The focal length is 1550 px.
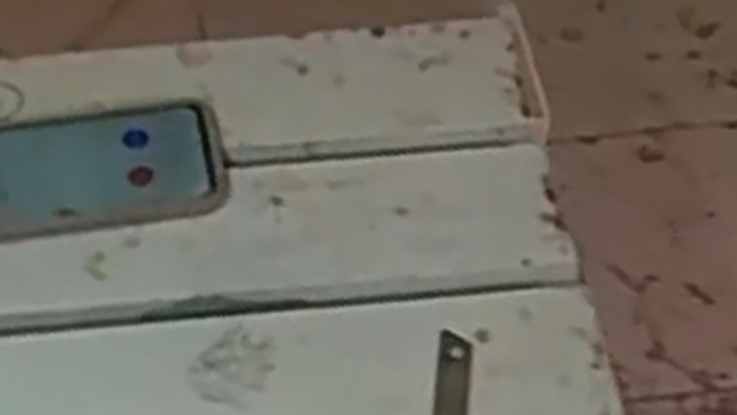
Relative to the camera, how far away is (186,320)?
782 mm

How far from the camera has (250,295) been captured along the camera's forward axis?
0.79 metres

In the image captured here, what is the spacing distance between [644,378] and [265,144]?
0.93m

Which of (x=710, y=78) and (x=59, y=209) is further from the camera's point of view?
(x=710, y=78)

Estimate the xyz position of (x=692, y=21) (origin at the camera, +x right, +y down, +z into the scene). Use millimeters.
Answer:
(420, -241, 2076)

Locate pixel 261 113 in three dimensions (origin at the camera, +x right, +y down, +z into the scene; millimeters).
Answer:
(-61, -53, 877)

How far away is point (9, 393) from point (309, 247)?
6.80 inches

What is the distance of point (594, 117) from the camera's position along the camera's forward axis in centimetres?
196.7

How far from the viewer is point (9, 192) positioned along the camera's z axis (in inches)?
32.28

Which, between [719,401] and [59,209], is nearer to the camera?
[59,209]

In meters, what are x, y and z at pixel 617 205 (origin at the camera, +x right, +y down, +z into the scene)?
(0.291, -0.002, 1.854)

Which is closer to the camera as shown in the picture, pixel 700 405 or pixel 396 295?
pixel 396 295

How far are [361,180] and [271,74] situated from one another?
0.09 m

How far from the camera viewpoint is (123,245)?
0.81 metres

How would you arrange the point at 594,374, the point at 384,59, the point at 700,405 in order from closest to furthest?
the point at 594,374, the point at 384,59, the point at 700,405

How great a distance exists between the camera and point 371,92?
885mm

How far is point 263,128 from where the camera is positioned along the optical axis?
873 mm

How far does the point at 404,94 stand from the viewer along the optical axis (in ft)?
2.92

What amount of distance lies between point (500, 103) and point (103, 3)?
4.514 feet

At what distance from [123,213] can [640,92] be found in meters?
1.28

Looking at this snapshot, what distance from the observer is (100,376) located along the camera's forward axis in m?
0.75

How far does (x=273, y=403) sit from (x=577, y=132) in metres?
1.26

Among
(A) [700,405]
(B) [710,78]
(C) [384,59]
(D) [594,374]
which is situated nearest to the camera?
(D) [594,374]
